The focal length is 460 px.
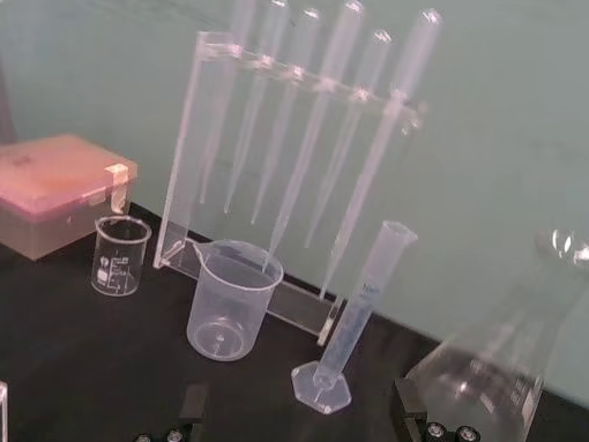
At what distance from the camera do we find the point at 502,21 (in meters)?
0.515

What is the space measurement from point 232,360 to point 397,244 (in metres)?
0.139

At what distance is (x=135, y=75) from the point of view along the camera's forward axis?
687 mm

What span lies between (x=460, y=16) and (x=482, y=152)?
15.9 centimetres

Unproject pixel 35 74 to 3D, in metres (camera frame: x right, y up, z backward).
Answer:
(-0.432, 0.245, -0.743)

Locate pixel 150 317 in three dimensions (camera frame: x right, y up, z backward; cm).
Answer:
(-10.3, -6.9, -31.8)

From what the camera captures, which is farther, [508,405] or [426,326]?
[426,326]

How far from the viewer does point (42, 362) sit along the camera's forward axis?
258mm

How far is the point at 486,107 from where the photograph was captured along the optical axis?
549 millimetres

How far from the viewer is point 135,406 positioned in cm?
25.3

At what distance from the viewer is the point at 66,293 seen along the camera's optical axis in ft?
1.028

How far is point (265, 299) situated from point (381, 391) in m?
0.116

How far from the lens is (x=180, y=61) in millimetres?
659

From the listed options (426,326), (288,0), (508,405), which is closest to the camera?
(508,405)

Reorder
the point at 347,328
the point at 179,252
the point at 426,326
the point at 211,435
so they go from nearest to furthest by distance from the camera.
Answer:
the point at 211,435, the point at 347,328, the point at 179,252, the point at 426,326

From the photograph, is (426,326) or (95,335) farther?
(426,326)

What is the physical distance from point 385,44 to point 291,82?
2.60 inches

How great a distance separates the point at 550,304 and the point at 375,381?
13.0 cm

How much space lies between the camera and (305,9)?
0.580 metres

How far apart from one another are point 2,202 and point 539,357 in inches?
15.11

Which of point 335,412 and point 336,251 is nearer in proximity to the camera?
point 335,412

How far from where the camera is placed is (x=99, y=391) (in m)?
0.254

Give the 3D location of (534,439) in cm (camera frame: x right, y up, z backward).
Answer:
(17.7, -16.1, -33.5)
